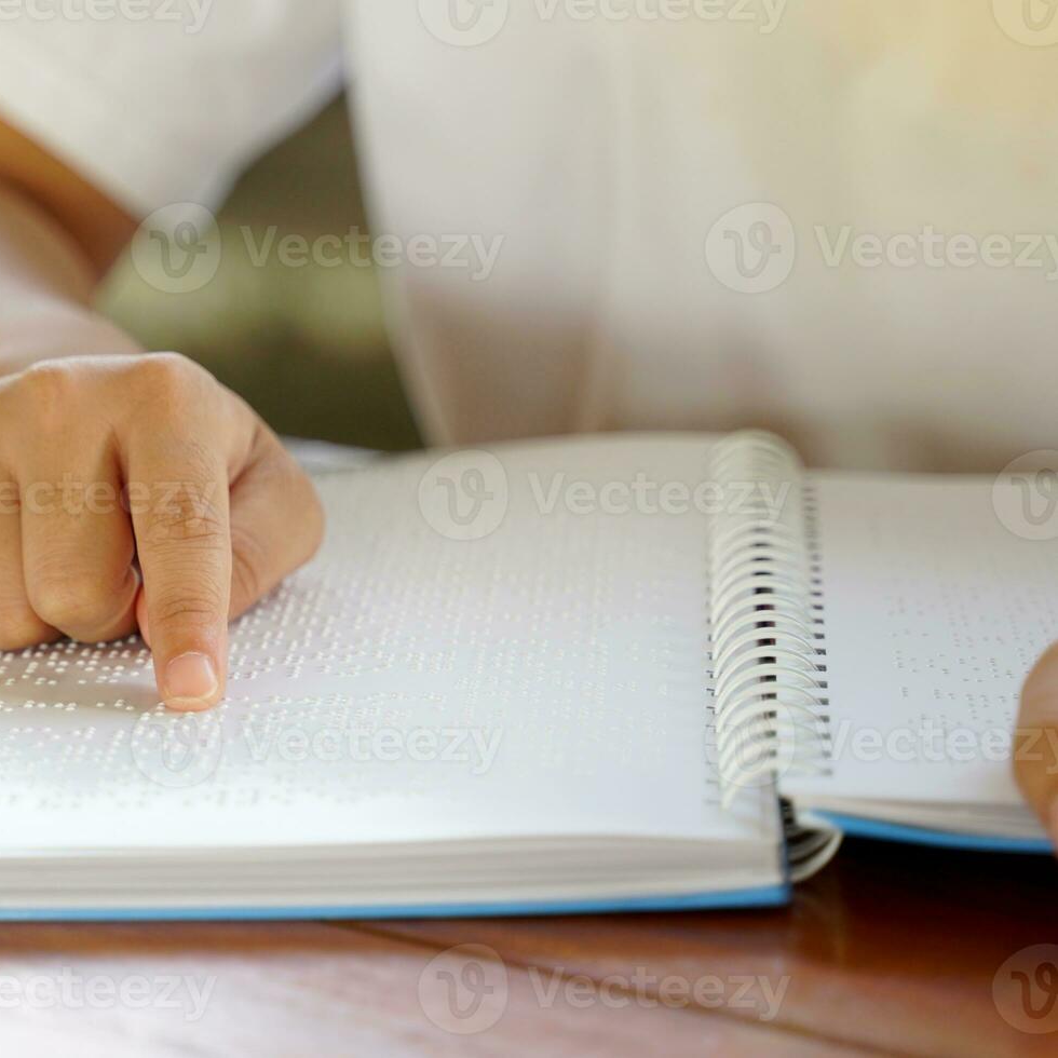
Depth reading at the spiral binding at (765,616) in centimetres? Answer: Its depth is about 57.5 centimeters.
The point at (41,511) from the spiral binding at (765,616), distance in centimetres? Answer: About 18.2 centimeters apart.
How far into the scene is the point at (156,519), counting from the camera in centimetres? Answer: It's 59.8 centimeters away.
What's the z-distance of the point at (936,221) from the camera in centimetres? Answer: 79.1 centimeters from the camera.
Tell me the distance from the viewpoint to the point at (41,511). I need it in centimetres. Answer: The point at (41,511) sits about 60.7 centimeters away.
